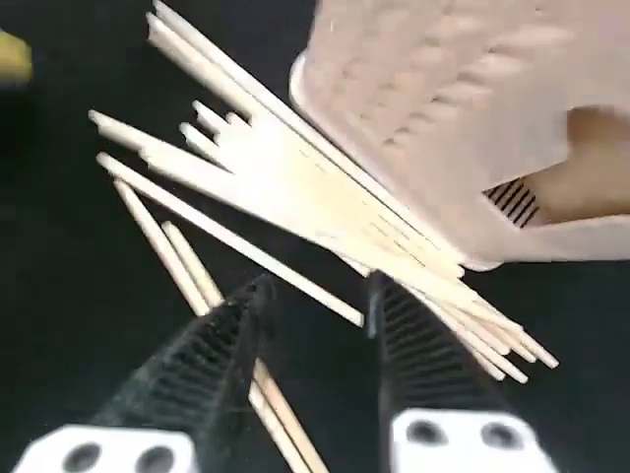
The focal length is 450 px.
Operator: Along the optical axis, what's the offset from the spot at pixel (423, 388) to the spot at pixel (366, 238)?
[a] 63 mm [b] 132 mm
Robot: b
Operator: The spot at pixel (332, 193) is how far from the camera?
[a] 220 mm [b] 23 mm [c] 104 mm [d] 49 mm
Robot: a
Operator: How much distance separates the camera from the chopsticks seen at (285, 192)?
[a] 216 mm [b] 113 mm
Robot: a
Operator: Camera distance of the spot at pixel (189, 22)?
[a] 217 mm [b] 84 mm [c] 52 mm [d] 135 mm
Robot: a
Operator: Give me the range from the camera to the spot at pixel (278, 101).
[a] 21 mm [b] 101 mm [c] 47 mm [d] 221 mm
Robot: d
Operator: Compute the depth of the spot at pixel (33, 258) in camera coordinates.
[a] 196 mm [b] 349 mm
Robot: a
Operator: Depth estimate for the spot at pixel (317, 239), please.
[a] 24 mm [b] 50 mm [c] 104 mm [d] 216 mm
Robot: d
